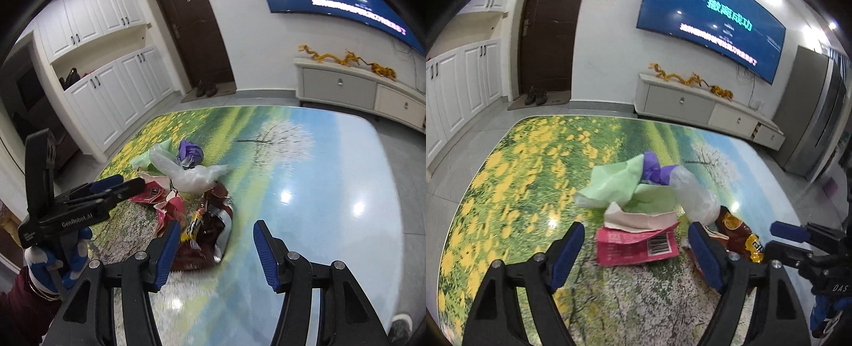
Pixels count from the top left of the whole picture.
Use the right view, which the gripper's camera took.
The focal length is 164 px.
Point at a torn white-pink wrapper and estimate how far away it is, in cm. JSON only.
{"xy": [639, 219], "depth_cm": 13.0}
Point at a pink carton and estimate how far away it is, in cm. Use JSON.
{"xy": [636, 246], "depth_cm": 12.8}
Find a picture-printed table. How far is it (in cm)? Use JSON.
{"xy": [506, 186], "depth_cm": 15.7}
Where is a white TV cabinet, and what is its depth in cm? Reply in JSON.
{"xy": [706, 106], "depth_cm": 116.6}
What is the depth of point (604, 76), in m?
1.20
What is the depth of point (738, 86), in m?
1.26
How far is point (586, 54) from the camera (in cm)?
102.8
